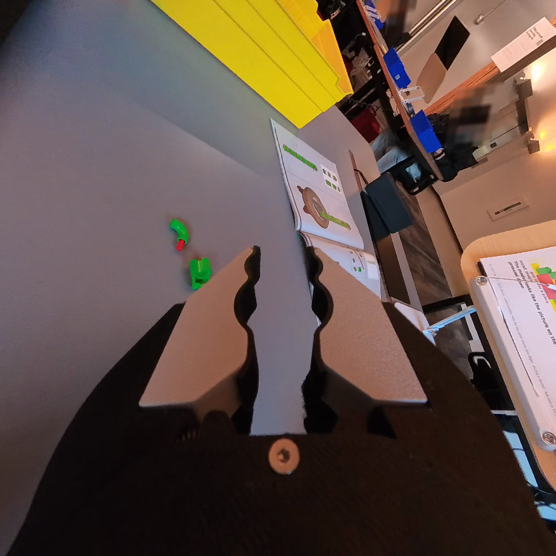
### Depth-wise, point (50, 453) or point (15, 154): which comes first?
That would be point (50, 453).

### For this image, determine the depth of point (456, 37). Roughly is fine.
Roughly 177 centimeters.

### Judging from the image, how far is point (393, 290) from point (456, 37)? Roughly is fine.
Looks like 237 centimeters.

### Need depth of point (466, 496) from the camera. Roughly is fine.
I'd estimate 4 centimeters.

